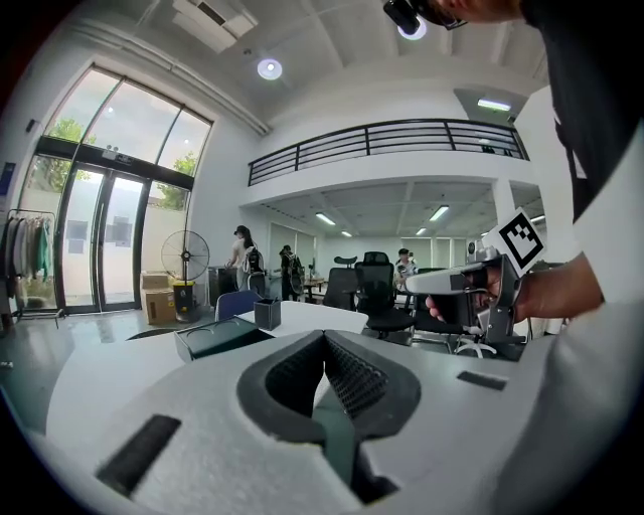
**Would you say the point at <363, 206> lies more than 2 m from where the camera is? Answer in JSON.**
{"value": true}

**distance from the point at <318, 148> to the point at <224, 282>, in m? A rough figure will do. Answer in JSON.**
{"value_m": 3.5}

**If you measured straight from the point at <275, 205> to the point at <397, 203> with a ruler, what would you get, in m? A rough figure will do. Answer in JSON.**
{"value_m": 3.6}

